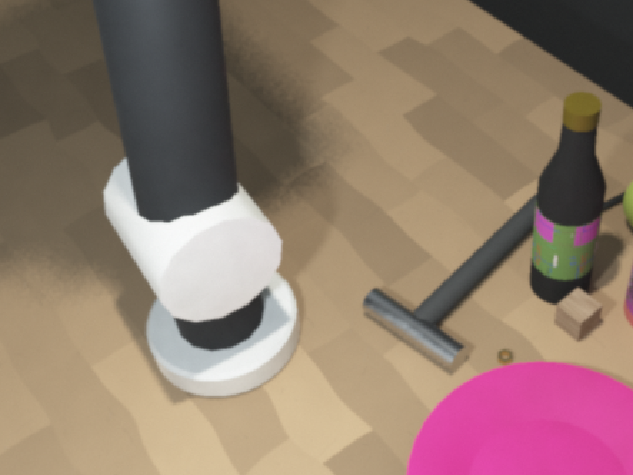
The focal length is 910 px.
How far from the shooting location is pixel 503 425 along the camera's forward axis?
0.793m

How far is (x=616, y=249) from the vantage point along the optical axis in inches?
35.93

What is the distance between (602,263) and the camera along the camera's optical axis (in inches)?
35.54

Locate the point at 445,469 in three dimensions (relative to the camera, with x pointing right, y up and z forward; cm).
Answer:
(10.9, -19.6, 76.7)

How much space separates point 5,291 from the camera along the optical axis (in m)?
0.974

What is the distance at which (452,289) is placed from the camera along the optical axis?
87.4cm

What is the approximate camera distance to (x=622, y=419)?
0.774 metres

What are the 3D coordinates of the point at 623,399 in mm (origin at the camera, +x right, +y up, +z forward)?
(269, -142, 781)

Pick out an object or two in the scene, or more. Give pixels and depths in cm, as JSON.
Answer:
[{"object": "bottle", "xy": [569, 205], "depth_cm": 77.2}]

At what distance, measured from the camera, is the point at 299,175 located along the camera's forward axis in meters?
1.037

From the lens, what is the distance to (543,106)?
106.7 cm
